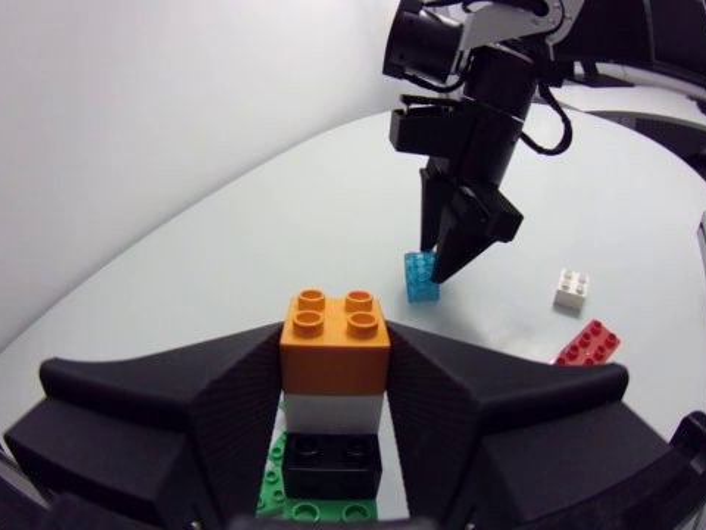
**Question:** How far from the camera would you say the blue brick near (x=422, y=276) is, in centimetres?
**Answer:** 30.9 centimetres.

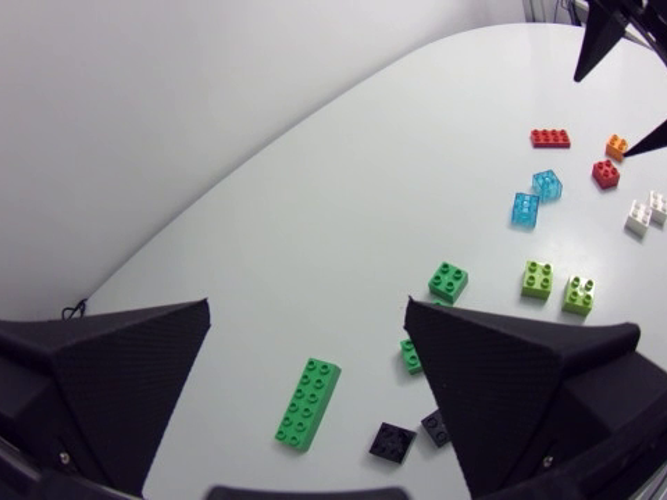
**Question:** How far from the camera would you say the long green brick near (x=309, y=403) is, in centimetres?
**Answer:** 28.6 centimetres.

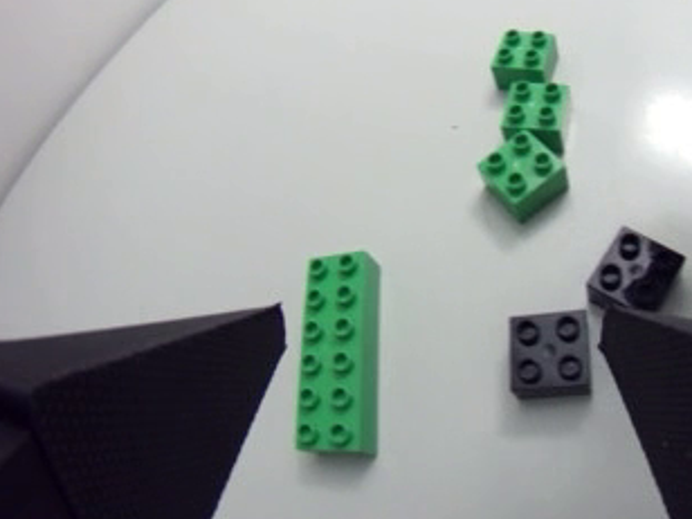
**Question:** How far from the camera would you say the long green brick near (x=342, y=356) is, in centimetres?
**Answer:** 22.4 centimetres.

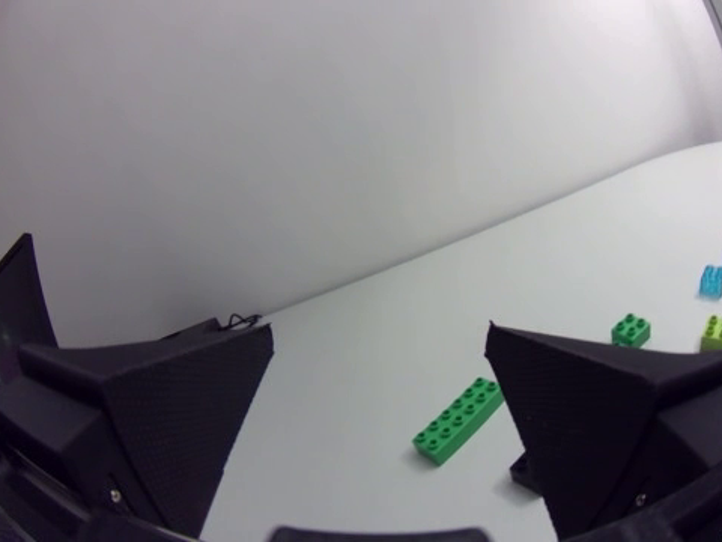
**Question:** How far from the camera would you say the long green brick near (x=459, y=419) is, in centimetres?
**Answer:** 27.6 centimetres.

